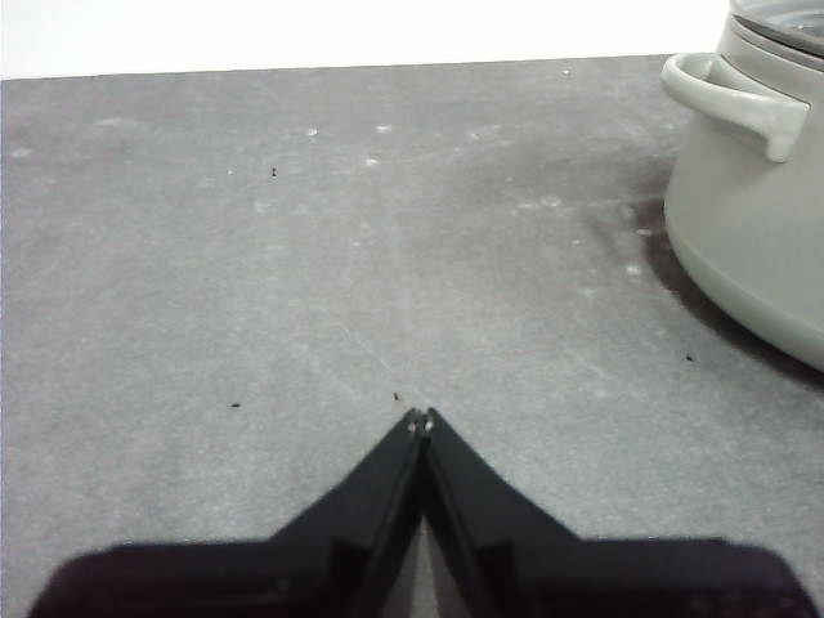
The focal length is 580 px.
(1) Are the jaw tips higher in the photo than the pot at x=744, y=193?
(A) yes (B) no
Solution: (B)
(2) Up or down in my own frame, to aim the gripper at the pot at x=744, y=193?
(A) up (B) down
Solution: (A)
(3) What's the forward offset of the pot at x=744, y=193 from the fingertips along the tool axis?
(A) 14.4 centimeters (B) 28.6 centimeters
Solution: (A)
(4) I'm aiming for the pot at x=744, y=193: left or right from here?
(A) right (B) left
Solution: (A)
